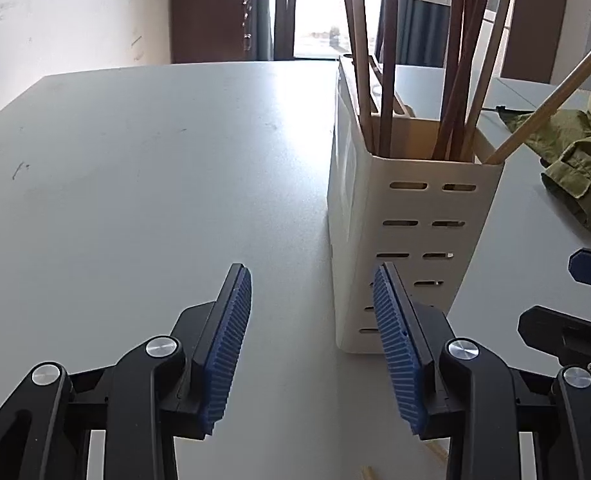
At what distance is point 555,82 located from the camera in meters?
1.888

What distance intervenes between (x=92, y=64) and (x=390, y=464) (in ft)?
4.564

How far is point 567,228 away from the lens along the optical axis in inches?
15.56

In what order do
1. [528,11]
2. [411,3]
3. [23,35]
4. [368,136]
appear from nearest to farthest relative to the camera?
1. [368,136]
2. [23,35]
3. [528,11]
4. [411,3]

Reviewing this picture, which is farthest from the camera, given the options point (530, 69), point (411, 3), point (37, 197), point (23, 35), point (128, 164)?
point (411, 3)

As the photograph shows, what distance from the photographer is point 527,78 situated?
6.354 ft

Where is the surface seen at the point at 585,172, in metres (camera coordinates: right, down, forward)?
(0.357, -0.070, 0.386)

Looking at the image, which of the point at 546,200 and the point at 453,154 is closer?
the point at 453,154

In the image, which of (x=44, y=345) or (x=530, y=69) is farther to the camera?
(x=530, y=69)

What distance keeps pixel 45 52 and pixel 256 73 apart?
62.7 cm

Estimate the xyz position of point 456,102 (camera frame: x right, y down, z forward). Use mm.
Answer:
(93, -77, 204)

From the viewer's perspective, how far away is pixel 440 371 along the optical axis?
79 millimetres

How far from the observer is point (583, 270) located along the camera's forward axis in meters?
0.159

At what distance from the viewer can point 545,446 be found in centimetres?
6.3

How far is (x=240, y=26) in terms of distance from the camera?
1985 mm

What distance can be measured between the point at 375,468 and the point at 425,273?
0.128m

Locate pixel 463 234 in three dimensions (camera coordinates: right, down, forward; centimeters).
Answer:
(9.2, -0.1, 20.4)

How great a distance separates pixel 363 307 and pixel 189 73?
27.51 inches

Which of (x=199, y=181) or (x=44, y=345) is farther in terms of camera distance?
(x=199, y=181)

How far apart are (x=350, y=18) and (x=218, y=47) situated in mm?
2179

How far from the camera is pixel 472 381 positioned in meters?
0.071

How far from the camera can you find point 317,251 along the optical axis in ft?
1.210

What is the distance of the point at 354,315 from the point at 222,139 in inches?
14.47
